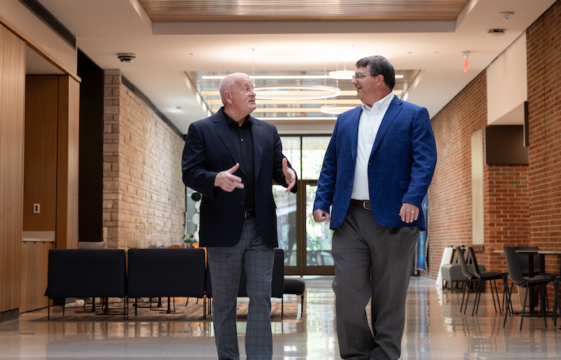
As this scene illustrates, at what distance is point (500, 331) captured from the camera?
20.9 feet

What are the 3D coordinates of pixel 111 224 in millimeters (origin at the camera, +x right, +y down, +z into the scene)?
(-2719, 704, 11891)

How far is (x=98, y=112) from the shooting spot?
11967 mm

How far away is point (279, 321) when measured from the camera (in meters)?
7.33

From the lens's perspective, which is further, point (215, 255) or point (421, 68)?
point (421, 68)

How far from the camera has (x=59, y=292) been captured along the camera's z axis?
302 inches

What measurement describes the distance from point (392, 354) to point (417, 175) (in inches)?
34.1

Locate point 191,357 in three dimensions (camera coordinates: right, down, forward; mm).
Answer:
(-570, 1134, 4759)

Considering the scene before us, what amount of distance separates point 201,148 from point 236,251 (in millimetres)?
531

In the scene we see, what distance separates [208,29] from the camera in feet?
33.0

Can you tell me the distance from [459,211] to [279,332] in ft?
30.7

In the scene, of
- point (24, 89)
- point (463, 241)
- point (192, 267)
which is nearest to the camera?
point (192, 267)

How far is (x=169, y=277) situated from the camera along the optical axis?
7.53 metres

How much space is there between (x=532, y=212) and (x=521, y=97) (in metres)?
1.69

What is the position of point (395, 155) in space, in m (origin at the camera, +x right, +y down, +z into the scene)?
(0.56, -0.12, 3.53)

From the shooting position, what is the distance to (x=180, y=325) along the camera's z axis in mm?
7109

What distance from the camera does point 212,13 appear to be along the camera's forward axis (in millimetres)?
9734

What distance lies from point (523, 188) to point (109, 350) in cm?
908

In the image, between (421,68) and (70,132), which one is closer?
(70,132)

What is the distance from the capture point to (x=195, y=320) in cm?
757

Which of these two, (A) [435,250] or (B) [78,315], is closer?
(B) [78,315]

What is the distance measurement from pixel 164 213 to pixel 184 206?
316 centimetres

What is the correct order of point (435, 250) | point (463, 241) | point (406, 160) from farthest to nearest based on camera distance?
point (435, 250)
point (463, 241)
point (406, 160)
